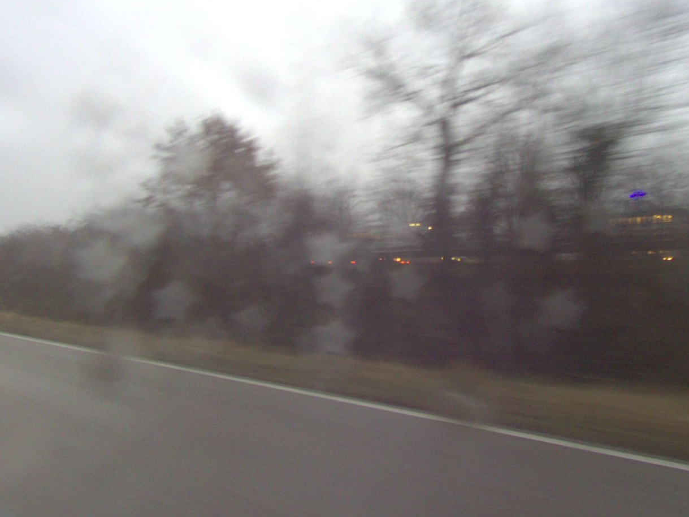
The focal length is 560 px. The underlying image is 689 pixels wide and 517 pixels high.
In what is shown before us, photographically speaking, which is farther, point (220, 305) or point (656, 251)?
point (220, 305)

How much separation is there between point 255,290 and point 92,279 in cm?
954

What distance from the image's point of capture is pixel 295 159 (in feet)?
55.9

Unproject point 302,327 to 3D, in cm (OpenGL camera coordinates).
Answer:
(-99, -158, -1337)

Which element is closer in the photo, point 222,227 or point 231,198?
point 231,198

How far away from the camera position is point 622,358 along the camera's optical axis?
854cm

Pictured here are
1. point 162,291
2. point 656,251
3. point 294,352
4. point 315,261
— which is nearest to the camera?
point 656,251

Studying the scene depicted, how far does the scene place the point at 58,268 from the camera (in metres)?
25.3

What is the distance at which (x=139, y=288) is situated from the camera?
65.3 feet

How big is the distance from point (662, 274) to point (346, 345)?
23.3 feet

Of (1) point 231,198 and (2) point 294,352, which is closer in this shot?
(2) point 294,352

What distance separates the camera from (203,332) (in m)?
16.9

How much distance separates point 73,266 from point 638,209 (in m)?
22.4

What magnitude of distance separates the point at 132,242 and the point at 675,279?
1770 cm

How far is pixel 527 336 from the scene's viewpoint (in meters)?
9.64

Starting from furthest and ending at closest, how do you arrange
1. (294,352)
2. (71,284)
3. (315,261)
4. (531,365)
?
1. (71,284)
2. (315,261)
3. (294,352)
4. (531,365)

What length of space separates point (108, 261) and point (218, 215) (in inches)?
209

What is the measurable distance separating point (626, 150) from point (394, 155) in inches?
442

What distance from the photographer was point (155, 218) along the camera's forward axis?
21159 mm

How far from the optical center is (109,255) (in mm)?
22078

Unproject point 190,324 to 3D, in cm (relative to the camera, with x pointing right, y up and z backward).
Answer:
(-466, -196, -1729)

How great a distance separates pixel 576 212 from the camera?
34.7 ft

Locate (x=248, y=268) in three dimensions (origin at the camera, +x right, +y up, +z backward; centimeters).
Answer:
(-280, -29, -1669)
